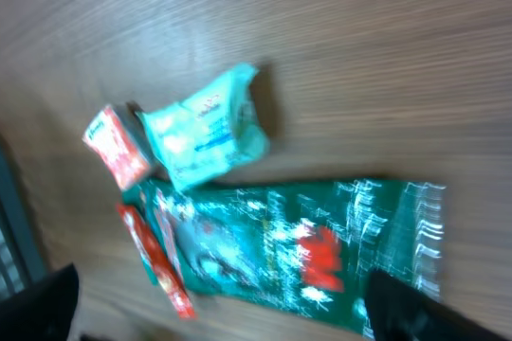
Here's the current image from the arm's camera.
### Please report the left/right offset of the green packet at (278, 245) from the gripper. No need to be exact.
Around 5 centimeters right.

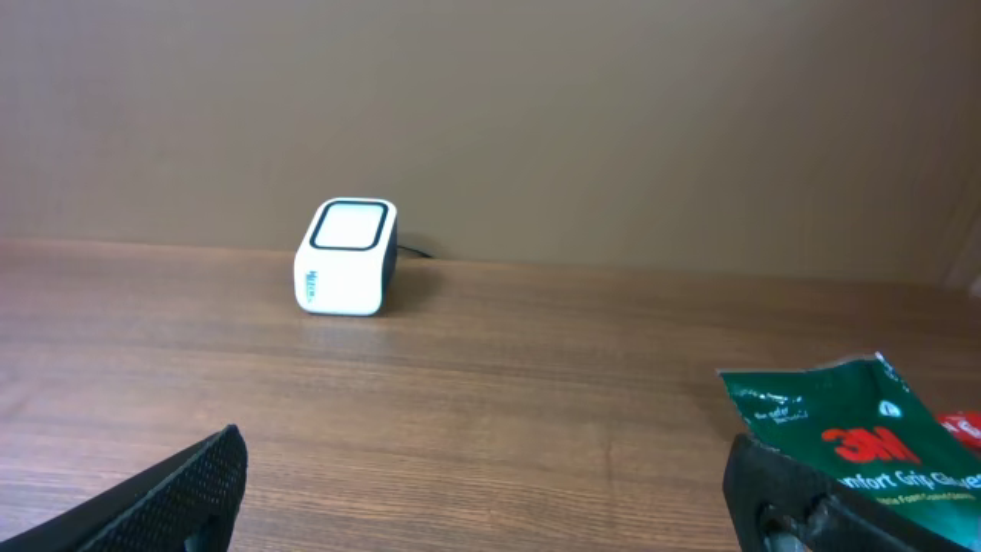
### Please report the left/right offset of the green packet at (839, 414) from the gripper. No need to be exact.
Around 26 centimeters right.

